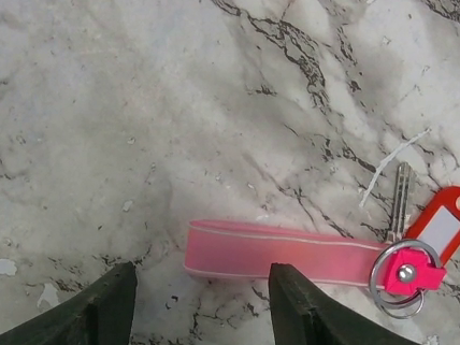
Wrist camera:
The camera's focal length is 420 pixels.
Drawing a vertical line through the silver key at x=404, y=174, how many of the pink strip and the silver key at x=404, y=174 lie strictly to its right in the picture: none or one?
none
To place a cup beside the pink strip on the side away from the silver key at x=404, y=174, should it go left or right of the pink strip in the image?
left
